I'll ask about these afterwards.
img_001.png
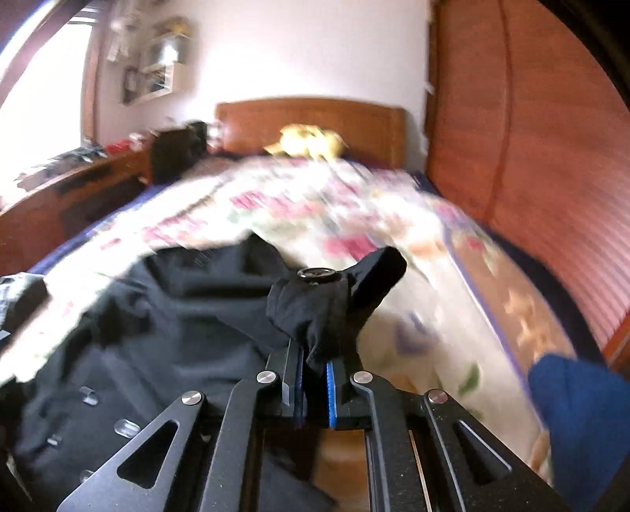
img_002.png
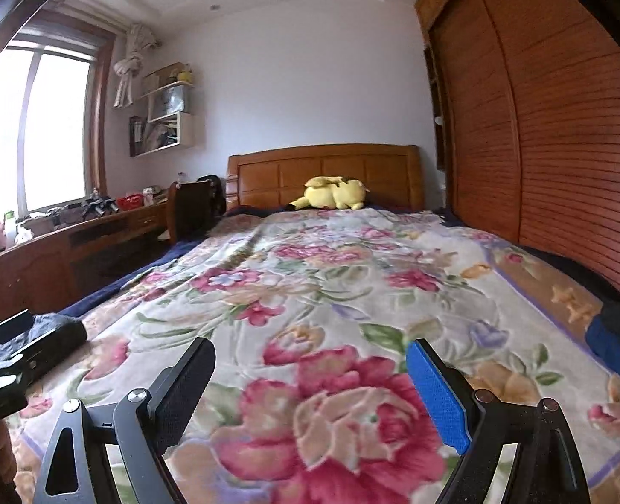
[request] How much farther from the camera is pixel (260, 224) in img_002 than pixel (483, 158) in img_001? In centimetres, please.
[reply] 67.8 cm
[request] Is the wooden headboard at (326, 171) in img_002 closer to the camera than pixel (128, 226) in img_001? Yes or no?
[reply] no
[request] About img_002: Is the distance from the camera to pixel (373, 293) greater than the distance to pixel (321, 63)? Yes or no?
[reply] no
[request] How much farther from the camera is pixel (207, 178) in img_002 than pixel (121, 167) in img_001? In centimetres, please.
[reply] 72.8 cm
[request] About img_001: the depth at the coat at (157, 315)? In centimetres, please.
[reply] 30.3 cm
